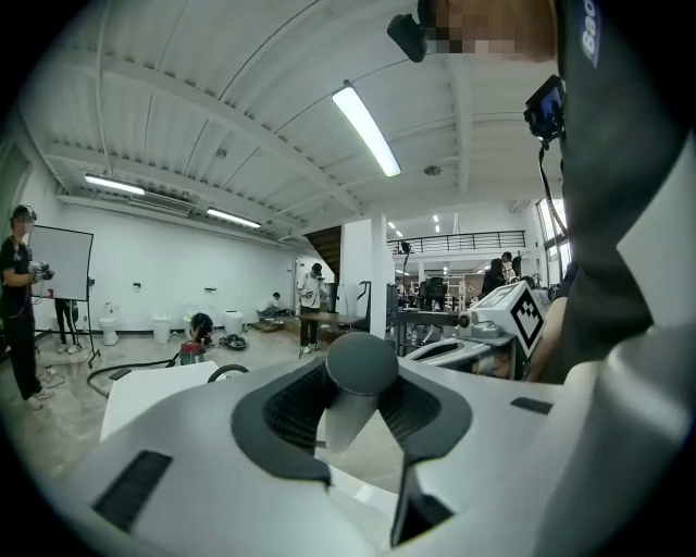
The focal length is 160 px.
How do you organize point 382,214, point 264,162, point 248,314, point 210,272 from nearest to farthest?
point 264,162 → point 382,214 → point 210,272 → point 248,314

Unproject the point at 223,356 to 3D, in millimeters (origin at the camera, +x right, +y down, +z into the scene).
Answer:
(-2123, 1323, 2246)

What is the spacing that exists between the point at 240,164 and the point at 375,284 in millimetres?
3039

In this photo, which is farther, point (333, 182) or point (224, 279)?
point (224, 279)

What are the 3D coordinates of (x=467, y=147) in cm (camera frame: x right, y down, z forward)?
(134.1, -148.8, 131.8)

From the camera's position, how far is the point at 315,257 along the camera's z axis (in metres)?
6.43

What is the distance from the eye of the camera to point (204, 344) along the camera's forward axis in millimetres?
2528

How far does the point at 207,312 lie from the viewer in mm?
3432

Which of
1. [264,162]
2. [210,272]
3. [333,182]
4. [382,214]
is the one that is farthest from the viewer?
[210,272]

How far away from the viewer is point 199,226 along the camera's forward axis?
10.048 ft

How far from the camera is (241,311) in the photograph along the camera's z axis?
4.28 metres

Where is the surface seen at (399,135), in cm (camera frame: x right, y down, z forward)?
(60.8, -170.5, 154.1)

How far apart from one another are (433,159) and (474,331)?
2621 mm

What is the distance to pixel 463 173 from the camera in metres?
1.78

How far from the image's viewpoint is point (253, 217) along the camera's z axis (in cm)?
366.0

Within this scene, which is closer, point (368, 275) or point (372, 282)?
point (372, 282)

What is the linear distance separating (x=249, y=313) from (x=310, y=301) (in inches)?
107.80

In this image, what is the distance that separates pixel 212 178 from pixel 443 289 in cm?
498.9

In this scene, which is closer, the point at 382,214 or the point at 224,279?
the point at 382,214

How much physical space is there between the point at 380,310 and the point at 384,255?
1062mm

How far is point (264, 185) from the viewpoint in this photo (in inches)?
99.97

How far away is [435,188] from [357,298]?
2850 mm

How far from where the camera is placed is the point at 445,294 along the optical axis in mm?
3294
